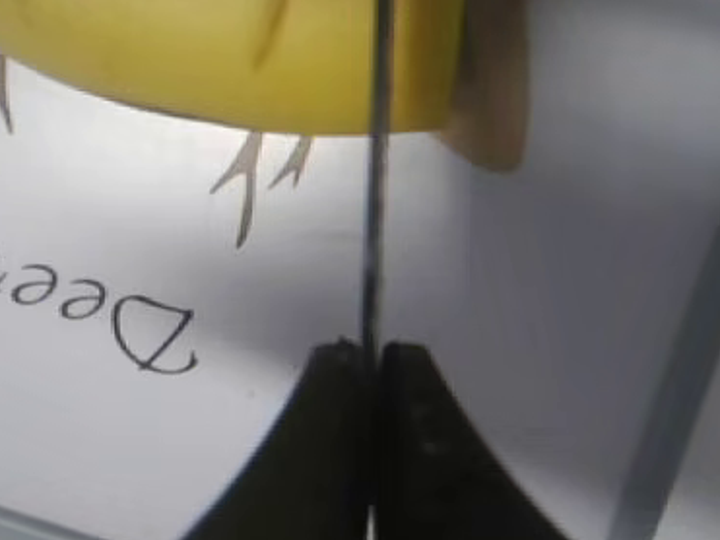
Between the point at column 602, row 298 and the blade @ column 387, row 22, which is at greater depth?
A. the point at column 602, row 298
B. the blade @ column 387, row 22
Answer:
A. the point at column 602, row 298
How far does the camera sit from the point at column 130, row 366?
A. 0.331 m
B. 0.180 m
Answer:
B. 0.180 m
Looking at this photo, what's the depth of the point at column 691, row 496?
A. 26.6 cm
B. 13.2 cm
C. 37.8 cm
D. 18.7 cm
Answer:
D. 18.7 cm
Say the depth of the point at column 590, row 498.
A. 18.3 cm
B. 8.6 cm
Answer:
A. 18.3 cm
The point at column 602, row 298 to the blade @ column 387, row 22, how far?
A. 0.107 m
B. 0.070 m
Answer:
B. 0.070 m
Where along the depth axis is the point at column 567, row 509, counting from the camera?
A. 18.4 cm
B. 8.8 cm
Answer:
A. 18.4 cm
